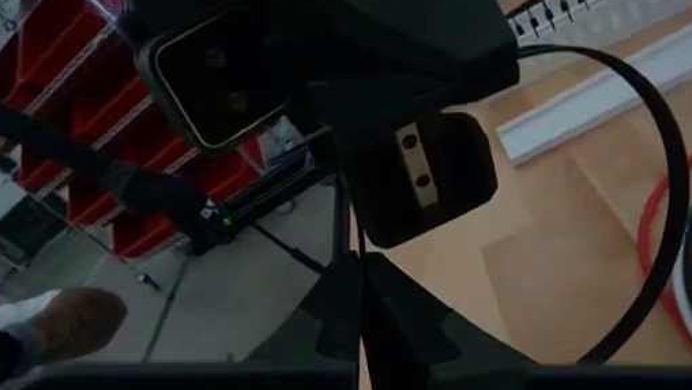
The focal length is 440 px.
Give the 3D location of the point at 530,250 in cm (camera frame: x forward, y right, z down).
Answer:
(30.5, 12.3, 3.7)

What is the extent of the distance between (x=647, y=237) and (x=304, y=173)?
0.395 metres

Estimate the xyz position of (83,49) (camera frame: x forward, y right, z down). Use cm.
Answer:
(195.7, -120.9, -66.9)

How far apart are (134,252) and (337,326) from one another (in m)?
2.834

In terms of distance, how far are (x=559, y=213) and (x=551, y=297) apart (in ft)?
0.217

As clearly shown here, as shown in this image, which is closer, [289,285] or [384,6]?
[384,6]

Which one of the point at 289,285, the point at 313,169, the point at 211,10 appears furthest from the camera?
the point at 289,285

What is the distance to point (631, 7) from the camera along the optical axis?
0.377 metres

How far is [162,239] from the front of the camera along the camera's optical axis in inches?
99.96

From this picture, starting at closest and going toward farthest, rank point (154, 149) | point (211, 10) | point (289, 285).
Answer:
1. point (211, 10)
2. point (289, 285)
3. point (154, 149)

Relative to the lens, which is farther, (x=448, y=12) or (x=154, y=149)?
(x=154, y=149)

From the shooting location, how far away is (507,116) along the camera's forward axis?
1.376 ft

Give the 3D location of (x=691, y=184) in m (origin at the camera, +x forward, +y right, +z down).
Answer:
(0.266, 0.199, -0.006)

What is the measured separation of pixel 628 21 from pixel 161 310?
101.54 inches

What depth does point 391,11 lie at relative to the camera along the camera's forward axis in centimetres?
10.1

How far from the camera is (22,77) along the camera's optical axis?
6.511 feet

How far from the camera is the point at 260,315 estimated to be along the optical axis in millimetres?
1852

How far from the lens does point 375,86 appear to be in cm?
11.8

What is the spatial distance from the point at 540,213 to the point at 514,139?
0.089m

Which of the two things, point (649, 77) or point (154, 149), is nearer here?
point (649, 77)

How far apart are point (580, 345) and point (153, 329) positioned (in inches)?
98.71

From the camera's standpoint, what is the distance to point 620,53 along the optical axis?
37.9cm

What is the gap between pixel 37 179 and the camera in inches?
92.42
